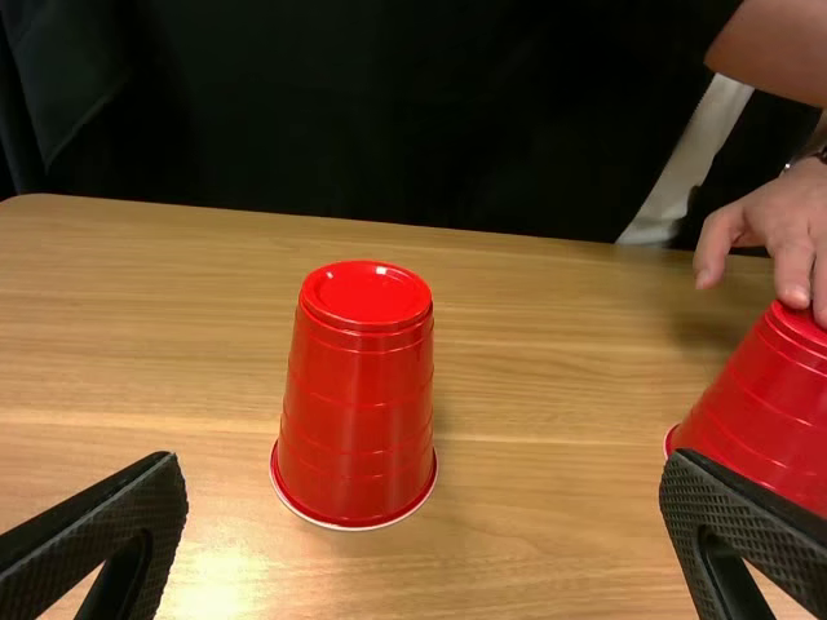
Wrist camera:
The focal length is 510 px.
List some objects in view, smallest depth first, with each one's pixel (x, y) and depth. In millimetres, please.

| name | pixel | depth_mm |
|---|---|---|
| red plastic cup | [353, 450] | 236 |
| red plastic cup | [764, 417] | 254 |

